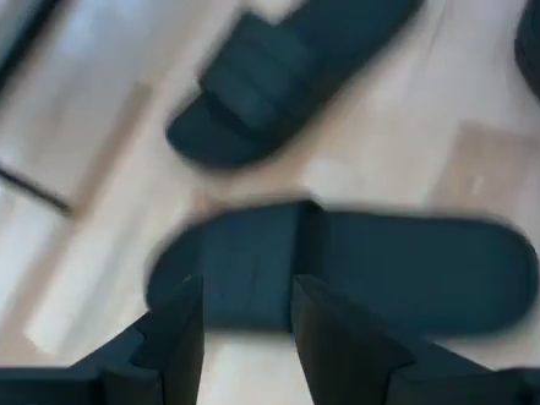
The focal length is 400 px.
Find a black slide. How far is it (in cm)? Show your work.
Location: (438, 271)
Edge pixels: (155, 263), (538, 272)
Span in pixels = sqrt((538 - 155)^2 + (272 - 263)^2) = 383 px
Physical span ≈ 23.4 cm
Distance = focal length * physical span / span in pixels = 400 * 23.4 / 383 = 24.4 cm
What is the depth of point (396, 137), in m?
0.29
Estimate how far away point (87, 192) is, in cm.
38.7
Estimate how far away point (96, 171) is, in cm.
39.2
